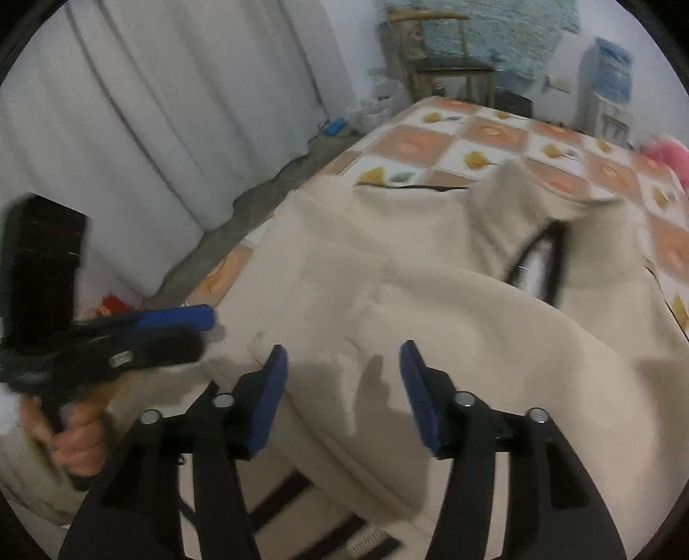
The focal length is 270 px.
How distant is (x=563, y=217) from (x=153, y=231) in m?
1.49

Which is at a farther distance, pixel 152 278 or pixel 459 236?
pixel 152 278

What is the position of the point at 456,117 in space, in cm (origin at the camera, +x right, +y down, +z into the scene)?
(18.8, -27.6, 34.7)

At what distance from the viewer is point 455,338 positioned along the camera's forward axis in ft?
0.51

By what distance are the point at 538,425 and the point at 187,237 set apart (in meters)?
1.53

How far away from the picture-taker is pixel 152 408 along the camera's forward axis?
198 mm

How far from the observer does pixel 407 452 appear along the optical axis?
0.12 meters

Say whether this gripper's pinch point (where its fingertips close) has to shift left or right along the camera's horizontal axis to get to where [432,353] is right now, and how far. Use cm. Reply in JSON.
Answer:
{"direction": "right", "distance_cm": 5.6}

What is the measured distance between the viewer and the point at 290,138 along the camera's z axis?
4.465 feet

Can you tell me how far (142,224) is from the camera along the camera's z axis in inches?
40.36

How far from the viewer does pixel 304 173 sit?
131.8 cm

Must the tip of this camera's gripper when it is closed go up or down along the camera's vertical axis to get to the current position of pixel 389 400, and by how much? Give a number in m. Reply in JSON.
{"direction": "down", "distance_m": 0.033}

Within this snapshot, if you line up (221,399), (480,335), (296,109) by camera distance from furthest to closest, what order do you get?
(296,109), (480,335), (221,399)

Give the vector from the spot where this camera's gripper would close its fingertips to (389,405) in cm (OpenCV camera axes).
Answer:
(2.7, 3.5, 1.6)

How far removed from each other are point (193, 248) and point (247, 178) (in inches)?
19.54

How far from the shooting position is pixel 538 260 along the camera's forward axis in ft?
0.56

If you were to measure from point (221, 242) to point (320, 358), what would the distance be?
3.967 ft

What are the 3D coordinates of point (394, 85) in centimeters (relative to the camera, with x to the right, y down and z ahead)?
(33.6, -128.7, 134.2)

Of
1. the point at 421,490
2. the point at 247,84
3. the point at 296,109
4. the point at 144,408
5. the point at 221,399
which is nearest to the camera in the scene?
the point at 221,399

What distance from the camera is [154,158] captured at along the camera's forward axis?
90.5 centimetres

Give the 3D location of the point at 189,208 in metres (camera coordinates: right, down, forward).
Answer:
(-0.797, -0.400, 1.187)

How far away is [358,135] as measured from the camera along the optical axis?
4.664 feet

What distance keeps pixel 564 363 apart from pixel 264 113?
1538 mm

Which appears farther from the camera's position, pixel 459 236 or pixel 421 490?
pixel 459 236

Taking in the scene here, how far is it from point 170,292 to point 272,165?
889 millimetres

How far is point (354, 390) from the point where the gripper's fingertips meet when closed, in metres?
0.04

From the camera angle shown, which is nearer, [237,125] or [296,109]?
[237,125]
